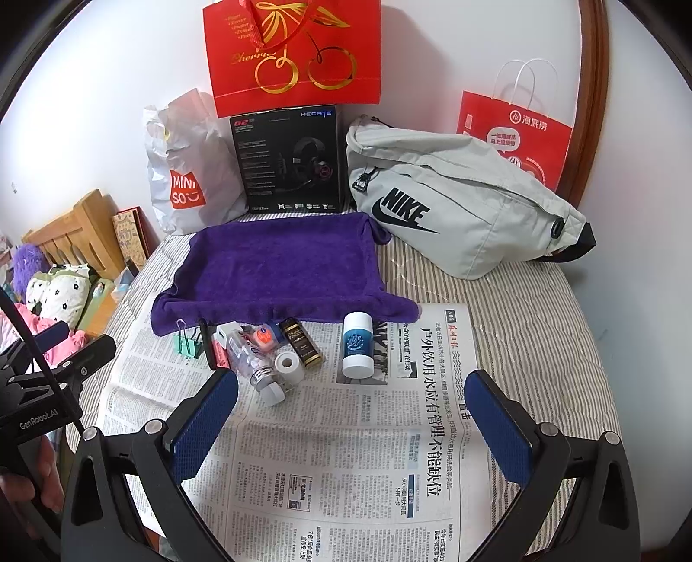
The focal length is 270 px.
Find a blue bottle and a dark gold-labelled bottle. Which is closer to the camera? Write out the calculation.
Blue bottle: at (358, 343), depth ≈ 29.6 cm
Dark gold-labelled bottle: at (303, 343), depth ≈ 32.6 cm
Comparison: 29.6 < 32.6
Closer: blue bottle
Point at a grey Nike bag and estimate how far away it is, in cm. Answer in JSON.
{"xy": [458, 203], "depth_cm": 34.3}
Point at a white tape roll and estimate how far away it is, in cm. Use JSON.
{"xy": [289, 365], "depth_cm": 29.7}
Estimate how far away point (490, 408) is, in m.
0.082
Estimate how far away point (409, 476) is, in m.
0.220
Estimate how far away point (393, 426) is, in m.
0.252
